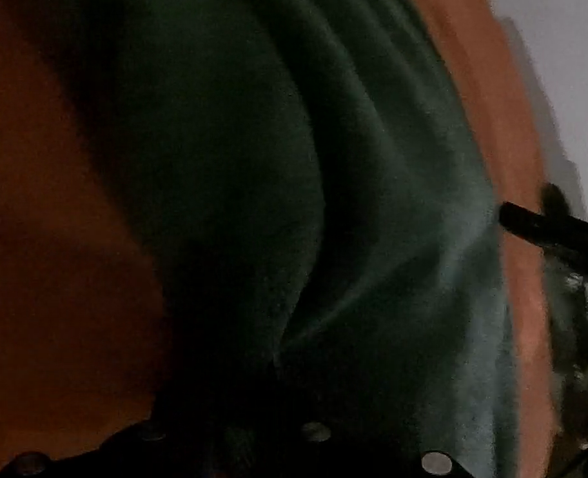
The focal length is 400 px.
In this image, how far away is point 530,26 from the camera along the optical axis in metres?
0.954

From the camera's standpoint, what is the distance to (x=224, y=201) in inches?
4.56

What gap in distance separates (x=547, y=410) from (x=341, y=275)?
94.3 cm

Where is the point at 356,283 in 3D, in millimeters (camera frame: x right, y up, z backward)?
(21, -15, -132)

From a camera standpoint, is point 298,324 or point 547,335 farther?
point 547,335

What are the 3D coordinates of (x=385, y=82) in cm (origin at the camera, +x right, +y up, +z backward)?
(3.9, 6.3, -15.1)

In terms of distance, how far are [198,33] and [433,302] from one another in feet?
0.442

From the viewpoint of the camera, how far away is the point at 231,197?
0.381 ft

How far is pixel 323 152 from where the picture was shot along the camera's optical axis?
0.126m

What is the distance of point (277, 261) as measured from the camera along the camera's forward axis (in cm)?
11.7

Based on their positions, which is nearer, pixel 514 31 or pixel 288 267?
pixel 288 267

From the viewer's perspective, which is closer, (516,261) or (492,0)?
(516,261)

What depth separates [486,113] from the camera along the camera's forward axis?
487mm

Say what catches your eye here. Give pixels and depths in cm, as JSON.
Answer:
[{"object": "dark green garment", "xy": [235, 103], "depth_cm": 11.4}]

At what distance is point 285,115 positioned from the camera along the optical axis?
11.7 centimetres

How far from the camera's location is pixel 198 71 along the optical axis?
0.110 meters

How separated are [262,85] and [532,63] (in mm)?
1293

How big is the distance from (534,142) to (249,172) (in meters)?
1.017
